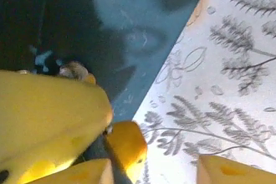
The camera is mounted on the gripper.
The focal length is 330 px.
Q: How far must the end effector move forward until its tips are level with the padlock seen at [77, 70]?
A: 40 millimeters
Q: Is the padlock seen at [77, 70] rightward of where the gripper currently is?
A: No
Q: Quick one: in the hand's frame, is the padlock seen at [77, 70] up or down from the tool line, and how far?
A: 11 millimeters up
